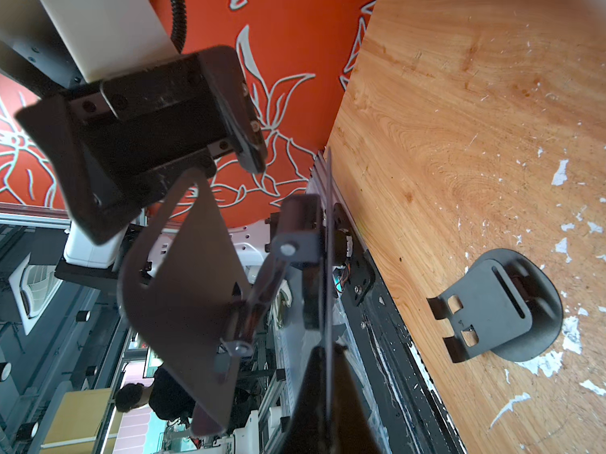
How wide is the dark grey phone stand where the fingers would close on it? Approx. 9.1 centimetres.
I'd like the distance from the camera to the dark grey phone stand. Approx. 22.5 centimetres.
